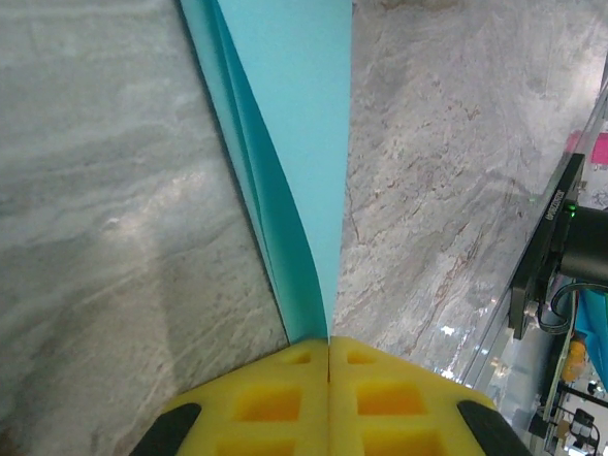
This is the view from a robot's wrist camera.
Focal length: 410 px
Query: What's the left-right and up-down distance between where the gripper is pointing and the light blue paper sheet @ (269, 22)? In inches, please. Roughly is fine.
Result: Move 0 in to the left and 3 in up.
